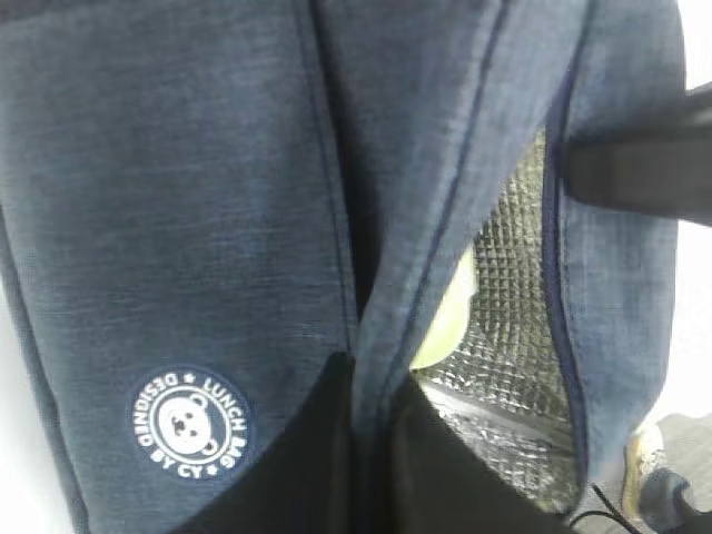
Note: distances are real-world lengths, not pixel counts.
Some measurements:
Give an estimate of the distance between pixel (439, 494) and pixel (318, 427).
24 millimeters
I need the actual distance from pixel (1, 412) to pixel (237, 468), not the on-screen one.
152 millimeters
Which is the far one, pixel (13, 396) or pixel (332, 462)?
pixel (13, 396)
How far back from the lens is pixel (385, 359)?
101 millimeters
How far does the camera sit from pixel (318, 427)?
86 millimeters
Say the depth of pixel (237, 468).
148 millimeters
what is distance of pixel (439, 494) to the camera
69 millimeters
